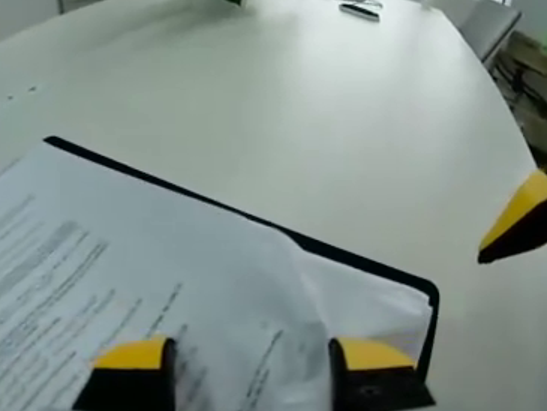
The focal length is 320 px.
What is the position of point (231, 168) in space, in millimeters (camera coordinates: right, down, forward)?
(-29, -25, 214)

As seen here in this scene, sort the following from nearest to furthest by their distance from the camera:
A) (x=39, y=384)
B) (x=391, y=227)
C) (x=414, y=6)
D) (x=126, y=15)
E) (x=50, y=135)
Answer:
1. (x=39, y=384)
2. (x=391, y=227)
3. (x=50, y=135)
4. (x=126, y=15)
5. (x=414, y=6)

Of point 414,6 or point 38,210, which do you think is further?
point 414,6

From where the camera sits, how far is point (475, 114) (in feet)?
1.075

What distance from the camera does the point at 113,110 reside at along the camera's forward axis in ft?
0.859

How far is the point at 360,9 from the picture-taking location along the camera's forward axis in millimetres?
670

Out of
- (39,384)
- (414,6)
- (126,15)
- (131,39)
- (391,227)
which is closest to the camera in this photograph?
(39,384)

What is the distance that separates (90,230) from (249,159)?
0.117 metres

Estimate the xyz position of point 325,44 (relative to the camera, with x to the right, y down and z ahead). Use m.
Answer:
(0.084, -0.247, 0.439)

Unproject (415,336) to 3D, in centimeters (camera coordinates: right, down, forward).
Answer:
(6.6, 6.0, 12.6)

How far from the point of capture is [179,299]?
134 mm

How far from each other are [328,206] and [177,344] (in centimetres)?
12.2

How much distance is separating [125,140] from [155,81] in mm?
112

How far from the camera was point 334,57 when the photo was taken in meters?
0.396

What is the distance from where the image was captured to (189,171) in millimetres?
208

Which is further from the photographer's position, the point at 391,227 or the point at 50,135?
the point at 50,135

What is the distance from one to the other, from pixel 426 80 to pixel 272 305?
0.395m

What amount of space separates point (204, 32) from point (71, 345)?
0.485 metres

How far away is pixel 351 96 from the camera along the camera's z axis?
0.310 m

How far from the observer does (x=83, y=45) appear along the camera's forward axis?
417 mm

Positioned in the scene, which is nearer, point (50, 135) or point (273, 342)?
point (273, 342)

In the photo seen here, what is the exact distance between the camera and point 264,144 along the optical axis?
0.236m

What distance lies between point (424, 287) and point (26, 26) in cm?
295.1
